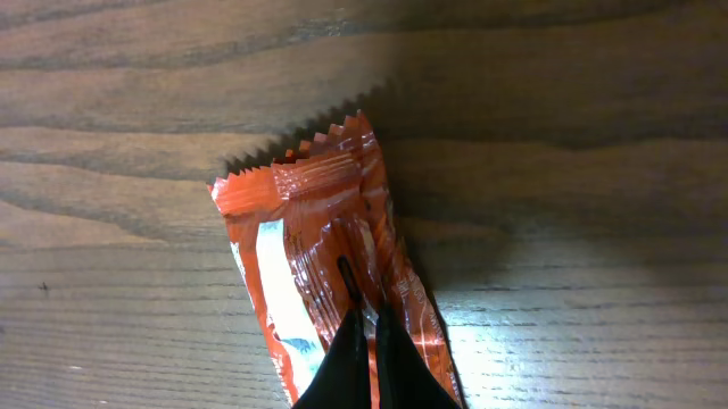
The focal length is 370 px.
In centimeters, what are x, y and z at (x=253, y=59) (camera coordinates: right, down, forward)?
(-2.8, -3.7, 9.5)

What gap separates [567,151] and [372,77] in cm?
4.8

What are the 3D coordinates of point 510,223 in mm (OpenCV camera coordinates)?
(37, 5, 91)

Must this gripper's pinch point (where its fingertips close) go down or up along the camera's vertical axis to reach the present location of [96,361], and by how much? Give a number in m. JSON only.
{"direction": "down", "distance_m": 0.027}

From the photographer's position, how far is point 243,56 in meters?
0.10

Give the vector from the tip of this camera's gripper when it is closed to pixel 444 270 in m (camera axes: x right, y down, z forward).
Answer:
(0.022, -0.017, 0.003)

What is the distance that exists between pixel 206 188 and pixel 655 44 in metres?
0.12

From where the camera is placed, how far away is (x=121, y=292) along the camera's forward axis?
13.0 cm

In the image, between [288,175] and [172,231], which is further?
[172,231]

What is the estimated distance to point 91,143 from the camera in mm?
115

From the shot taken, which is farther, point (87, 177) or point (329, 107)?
point (87, 177)

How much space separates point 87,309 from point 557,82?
0.17m

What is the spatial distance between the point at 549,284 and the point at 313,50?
83 mm

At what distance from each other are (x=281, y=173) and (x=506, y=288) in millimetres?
65

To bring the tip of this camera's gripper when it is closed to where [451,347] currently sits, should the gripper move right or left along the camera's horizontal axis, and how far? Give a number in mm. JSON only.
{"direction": "right", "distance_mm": 26}

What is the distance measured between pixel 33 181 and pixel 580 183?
16.8 cm

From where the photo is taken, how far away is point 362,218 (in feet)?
0.29

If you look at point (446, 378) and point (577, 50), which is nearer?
point (577, 50)

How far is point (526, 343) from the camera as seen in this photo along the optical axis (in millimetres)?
98

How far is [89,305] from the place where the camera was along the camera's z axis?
13.5cm

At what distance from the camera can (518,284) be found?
0.09m

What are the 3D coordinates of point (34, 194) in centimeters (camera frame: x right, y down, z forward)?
(-11.3, -0.3, 12.7)

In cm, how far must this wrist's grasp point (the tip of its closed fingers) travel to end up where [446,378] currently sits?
2.9

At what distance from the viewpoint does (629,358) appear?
3.64 inches

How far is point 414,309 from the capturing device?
94 mm
